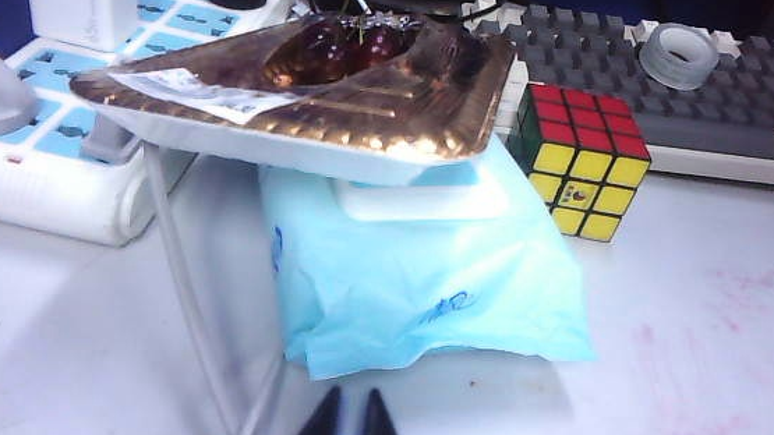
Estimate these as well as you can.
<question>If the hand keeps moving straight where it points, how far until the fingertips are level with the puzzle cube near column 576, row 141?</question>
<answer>0.207 m</answer>
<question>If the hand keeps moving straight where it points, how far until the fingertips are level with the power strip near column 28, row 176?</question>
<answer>0.153 m</answer>
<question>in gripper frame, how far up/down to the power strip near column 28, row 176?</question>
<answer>Down 0.059 m</answer>
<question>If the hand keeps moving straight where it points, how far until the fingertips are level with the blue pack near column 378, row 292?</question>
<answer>0.102 m</answer>
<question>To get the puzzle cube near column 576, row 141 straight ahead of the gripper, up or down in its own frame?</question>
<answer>Down</answer>
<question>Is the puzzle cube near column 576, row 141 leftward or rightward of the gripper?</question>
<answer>Right</answer>
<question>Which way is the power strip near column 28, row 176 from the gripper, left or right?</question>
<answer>Left</answer>
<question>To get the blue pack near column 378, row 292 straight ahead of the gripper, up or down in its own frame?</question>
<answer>Down</answer>
